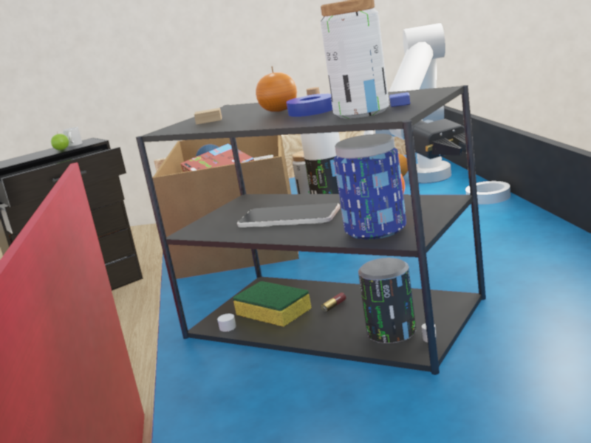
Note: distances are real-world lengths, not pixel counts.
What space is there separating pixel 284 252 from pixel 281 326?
318mm

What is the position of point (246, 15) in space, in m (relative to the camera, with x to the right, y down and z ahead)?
(-0.276, -1.157, 3.863)

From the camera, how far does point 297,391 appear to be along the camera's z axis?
944 mm

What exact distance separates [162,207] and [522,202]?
789 mm

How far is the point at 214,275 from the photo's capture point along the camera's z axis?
4.645 ft

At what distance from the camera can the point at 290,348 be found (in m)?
1.050

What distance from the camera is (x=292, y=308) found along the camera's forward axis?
1.128m

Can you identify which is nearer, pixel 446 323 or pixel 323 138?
pixel 446 323

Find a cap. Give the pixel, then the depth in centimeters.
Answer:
(227, 323), 113.1 centimeters

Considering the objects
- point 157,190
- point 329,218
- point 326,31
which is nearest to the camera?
point 326,31

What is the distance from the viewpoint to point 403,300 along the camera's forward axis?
3.240 ft

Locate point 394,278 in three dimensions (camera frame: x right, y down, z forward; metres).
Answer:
(0.140, 0.081, 0.972)

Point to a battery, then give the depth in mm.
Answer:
[333, 302], 1149 mm

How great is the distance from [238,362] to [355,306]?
0.223 m

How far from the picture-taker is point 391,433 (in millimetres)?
822

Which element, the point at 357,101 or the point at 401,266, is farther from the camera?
the point at 401,266

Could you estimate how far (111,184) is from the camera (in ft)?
10.484

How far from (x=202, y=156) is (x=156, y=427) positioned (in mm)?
721

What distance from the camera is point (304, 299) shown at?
1.148m
